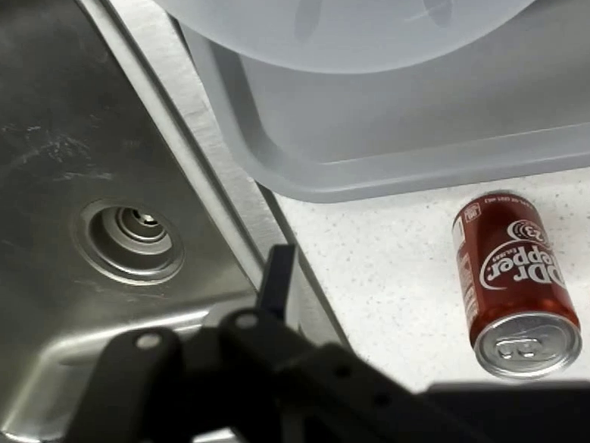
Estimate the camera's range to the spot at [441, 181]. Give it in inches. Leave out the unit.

12.9

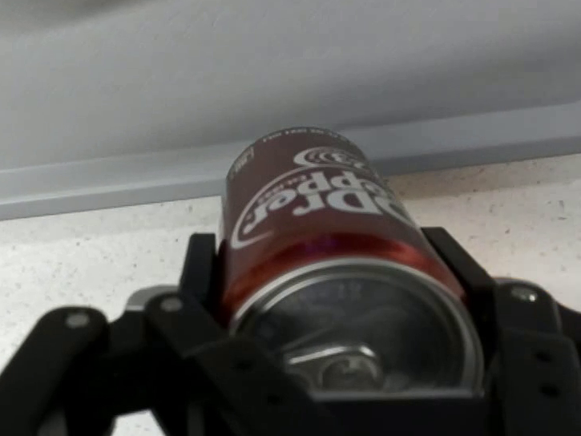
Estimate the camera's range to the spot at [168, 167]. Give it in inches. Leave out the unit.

11.1

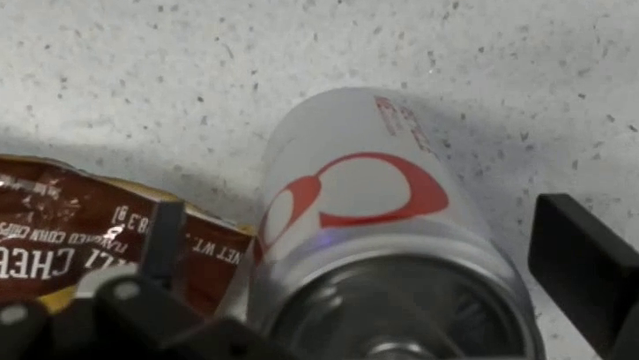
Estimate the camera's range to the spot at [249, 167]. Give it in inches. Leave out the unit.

8.6

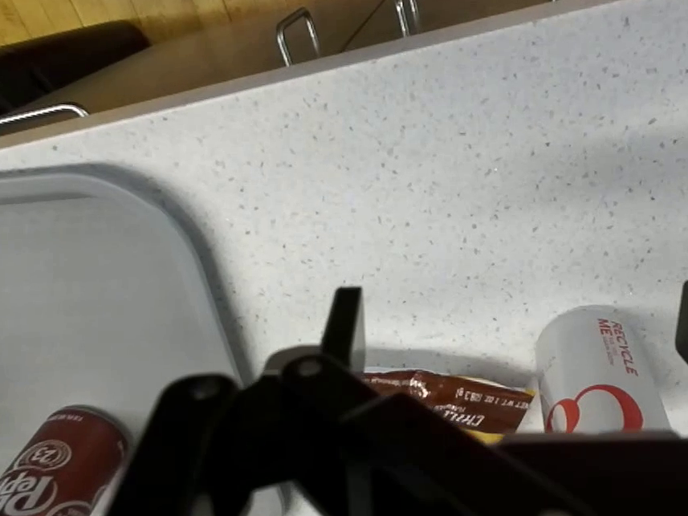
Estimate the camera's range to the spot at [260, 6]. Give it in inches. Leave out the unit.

42.5

